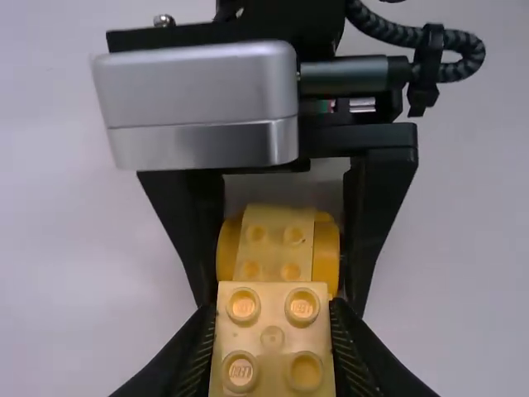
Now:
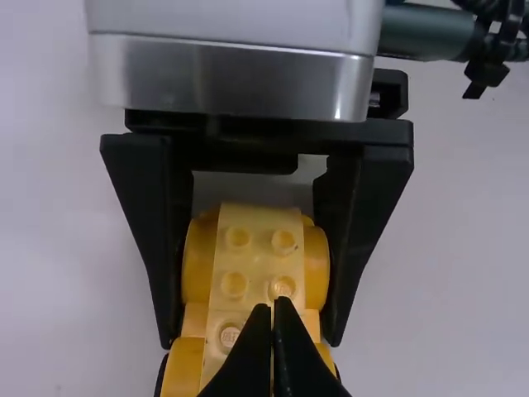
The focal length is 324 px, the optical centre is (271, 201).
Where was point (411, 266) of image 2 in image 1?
[452, 235]
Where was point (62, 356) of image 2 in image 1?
[166, 323]
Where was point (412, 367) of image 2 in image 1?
[456, 324]
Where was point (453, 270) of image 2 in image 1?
[496, 235]
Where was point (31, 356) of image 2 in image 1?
[145, 324]
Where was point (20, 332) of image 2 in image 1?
[135, 308]
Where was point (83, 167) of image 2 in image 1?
hidden
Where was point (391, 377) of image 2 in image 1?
[436, 333]
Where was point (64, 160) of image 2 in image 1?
hidden
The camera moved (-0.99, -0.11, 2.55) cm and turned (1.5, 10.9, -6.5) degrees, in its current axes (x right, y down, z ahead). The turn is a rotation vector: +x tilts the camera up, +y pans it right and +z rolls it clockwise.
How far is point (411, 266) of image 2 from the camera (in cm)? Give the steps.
Match in image 1: (452, 235)
Lens distortion: small
With the camera's turn undone = (452, 235) rotated by (-1.5, -10.9, 6.5) degrees = (374, 256)
Parallax in x = 374 - 411 = -37 px
Pixels from centre = 374 - 271 = 103 px
Depth = (focal length × move right - pixels from centre × move ahead) / parallax = (324 × (-0.99) - 103 × 2.55) / (-37) = (-320.76 - 262.65) / (-37) = -583.41 / (-37) = 15.8 cm
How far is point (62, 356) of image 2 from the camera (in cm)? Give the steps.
Match in image 1: (166, 323)
Lens distortion: small
With the camera's turn undone = (166, 323) rotated by (-1.5, -10.9, 6.5) degrees = (75, 327)
Parallax in y = 327 - 356 = -29 px
Pixels from centre = 327 - 201 = 126 px
Depth = (focal length × move down - pixels from centre × move ahead) / parallax = (324 × (-0.11) - 126 × 2.55) / (-29) = (-35.64 - 321.3) / (-29) = -356.94 / (-29) = 12.3 cm
